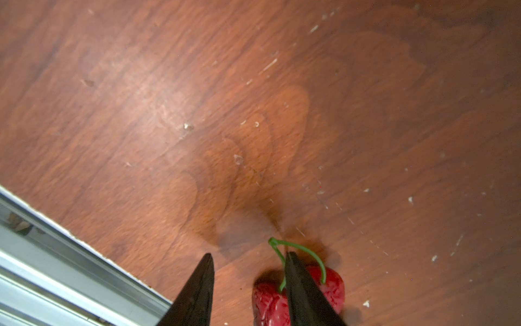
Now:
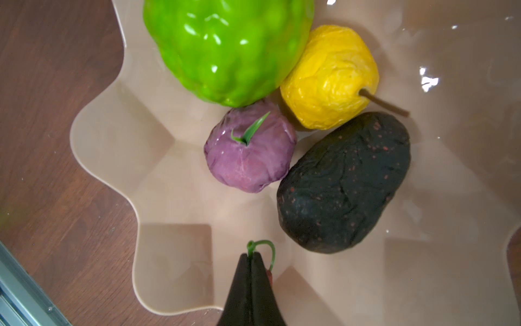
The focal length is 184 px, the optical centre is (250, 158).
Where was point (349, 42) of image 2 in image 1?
out of view
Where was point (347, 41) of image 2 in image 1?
out of view
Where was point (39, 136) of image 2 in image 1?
out of view
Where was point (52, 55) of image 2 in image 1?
out of view
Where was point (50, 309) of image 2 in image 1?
out of view
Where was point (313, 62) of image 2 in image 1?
out of view
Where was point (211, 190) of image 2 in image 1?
out of view
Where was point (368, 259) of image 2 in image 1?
out of view
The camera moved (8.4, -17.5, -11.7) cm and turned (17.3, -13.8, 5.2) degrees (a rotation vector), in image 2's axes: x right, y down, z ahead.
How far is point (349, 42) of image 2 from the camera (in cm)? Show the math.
Match in image 1: out of view, so can't triangulate
Estimated depth ≈ 9.2 cm
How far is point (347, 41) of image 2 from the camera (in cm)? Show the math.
Match in image 1: out of view, so can't triangulate
Estimated depth ≈ 9.3 cm
